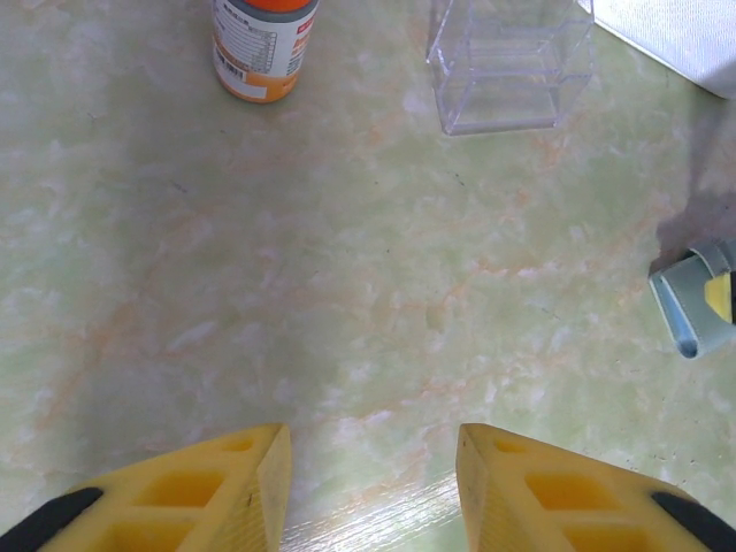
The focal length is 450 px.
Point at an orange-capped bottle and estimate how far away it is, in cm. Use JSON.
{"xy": [262, 46], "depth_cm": 23.1}
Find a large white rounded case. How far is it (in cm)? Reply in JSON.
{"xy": [679, 35], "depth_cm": 37.6}
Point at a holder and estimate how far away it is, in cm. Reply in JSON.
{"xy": [688, 308], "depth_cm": 35.5}
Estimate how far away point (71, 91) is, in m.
0.260
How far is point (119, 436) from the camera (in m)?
0.243
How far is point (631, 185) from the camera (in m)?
0.381
